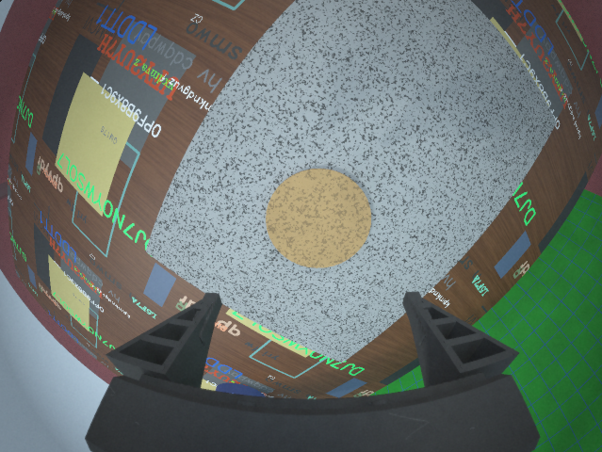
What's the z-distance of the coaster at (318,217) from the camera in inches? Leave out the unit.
7.8
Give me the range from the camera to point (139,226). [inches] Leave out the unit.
8.5
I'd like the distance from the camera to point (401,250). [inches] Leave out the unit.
8.3
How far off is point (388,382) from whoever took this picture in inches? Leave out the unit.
11.9
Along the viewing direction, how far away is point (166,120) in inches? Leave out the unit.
6.9
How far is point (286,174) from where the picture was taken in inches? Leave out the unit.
7.4
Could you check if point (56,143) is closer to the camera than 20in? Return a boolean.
True
